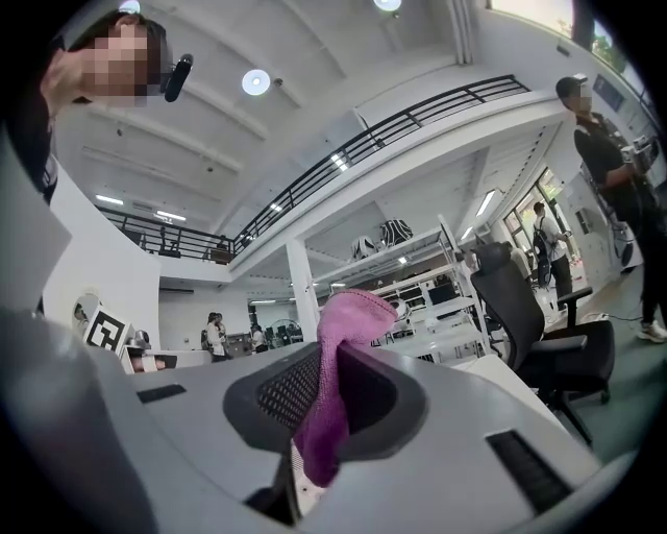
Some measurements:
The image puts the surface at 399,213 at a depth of 9.5 feet.
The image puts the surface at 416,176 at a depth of 5.7 feet.
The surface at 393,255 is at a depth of 6.6 feet.
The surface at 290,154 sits 11.8 feet from the camera.
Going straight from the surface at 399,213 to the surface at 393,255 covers 4.4 feet.
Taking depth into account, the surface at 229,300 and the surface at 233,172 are 13.6 feet apart.
